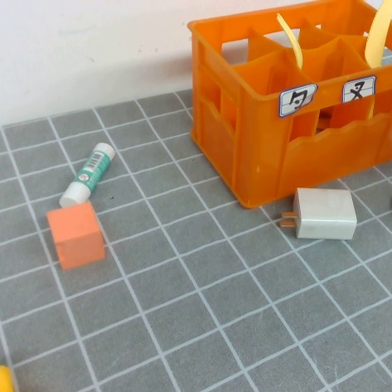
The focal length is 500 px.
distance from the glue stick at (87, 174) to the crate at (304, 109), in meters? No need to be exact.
approx 0.22m
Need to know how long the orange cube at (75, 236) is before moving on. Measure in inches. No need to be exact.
Probably 2in.
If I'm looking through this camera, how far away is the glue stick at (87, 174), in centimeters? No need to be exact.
It's roughly 49cm from the lens.
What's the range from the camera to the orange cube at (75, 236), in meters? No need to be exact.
Estimated at 0.41m.
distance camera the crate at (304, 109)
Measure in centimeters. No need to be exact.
It's 44cm away.
